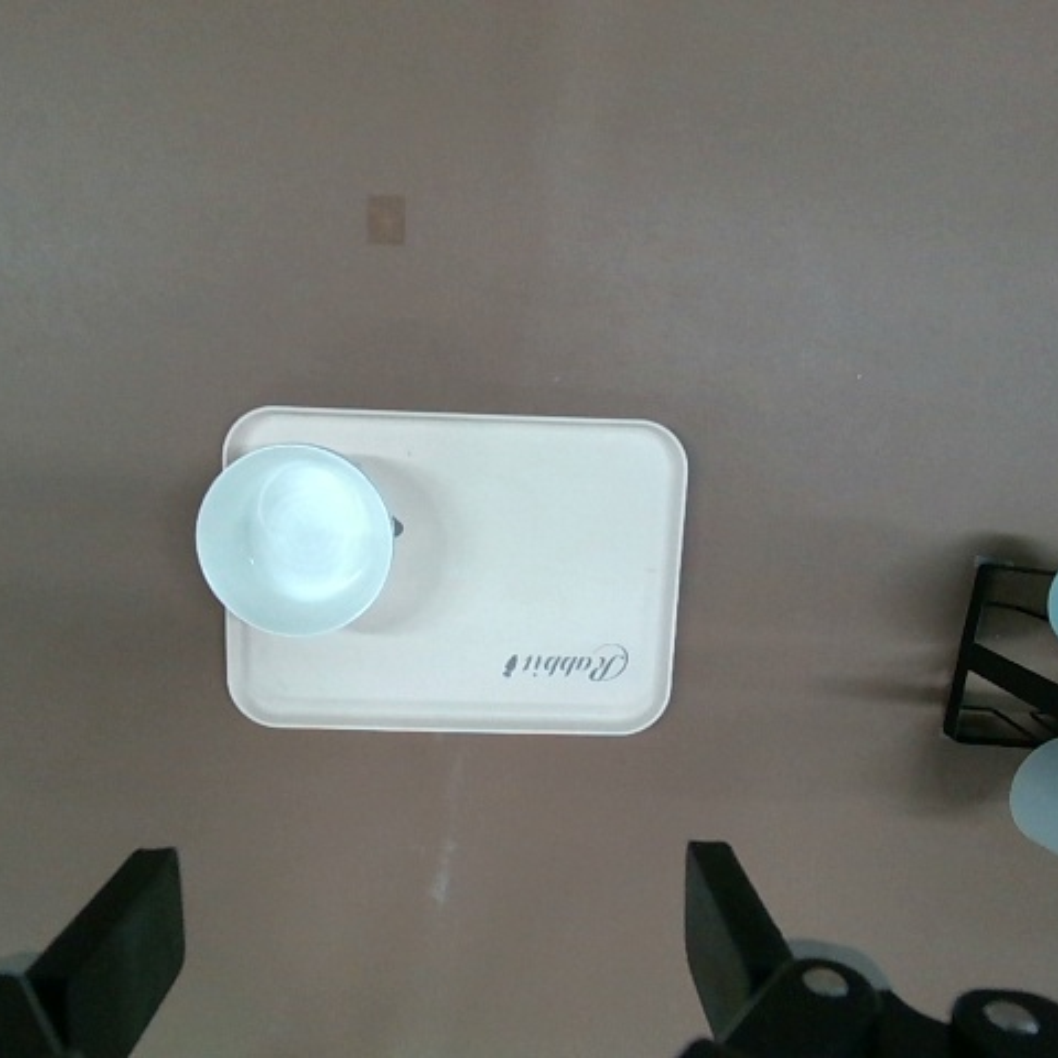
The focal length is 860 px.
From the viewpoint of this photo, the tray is 58 centimeters away.
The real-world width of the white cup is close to 12 centimeters.
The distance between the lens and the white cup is 56 centimeters.
